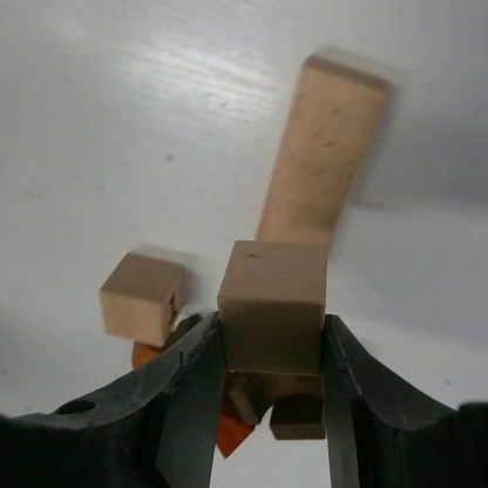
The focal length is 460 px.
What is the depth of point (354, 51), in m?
0.160
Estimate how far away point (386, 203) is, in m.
0.193
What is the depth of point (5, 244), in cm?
24.2
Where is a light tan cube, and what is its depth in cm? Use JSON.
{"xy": [271, 307], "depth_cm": 12.6}
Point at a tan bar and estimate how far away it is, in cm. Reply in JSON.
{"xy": [323, 154], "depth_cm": 16.9}
